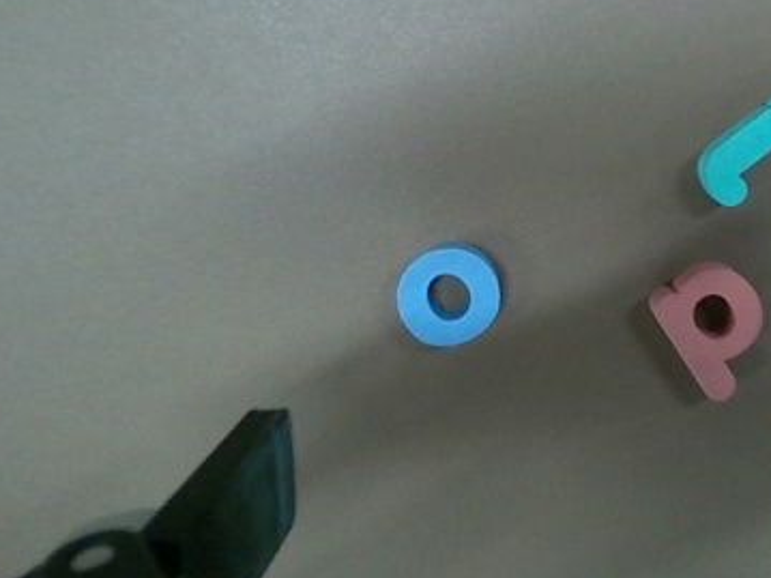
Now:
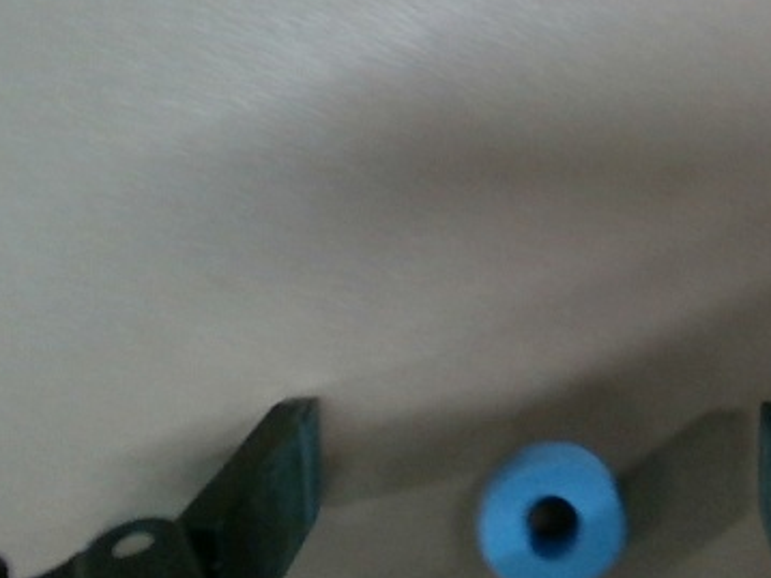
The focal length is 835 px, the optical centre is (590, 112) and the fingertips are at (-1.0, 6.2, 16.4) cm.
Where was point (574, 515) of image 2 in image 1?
[464, 286]
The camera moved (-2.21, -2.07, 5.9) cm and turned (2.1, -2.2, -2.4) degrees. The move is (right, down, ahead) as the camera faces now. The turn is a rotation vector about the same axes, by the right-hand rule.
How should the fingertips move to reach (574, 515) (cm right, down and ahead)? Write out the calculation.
In image 1: (464, 286)
Lens distortion: small
Without the rotation = (464, 286) rotated by (-2.1, 2.2, 2.4) degrees = (488, 312)
Shift in y = 312 - 515 = -203 px
Pixels from centre = 312 - 112 = 200 px
Depth = (focal length * move down - pixels from centre * move ahead) / shift = (835 * (-2.07) - 200 * 5.9) / (-203) = (-1728.45 - 1180) / (-203) = -2908.45 / (-203) = 14.3 cm
Right of the camera = (x - centre x) * depth / focal length = (574 - 590) * 14.3 / 835 = -0.3 cm
Down from the camera = (y - centre y) * depth / focal length = (515 - 112) * 14.3 / 835 = 6.9 cm
From the fingertips = (right, down, depth) - fingertips = (-0.3, 6.9, 14.3) - (-1.0, 6.2, 16.4) = (0.7, 0.7, -2.1) cm
Would the fingertips close on that exact spot? yes
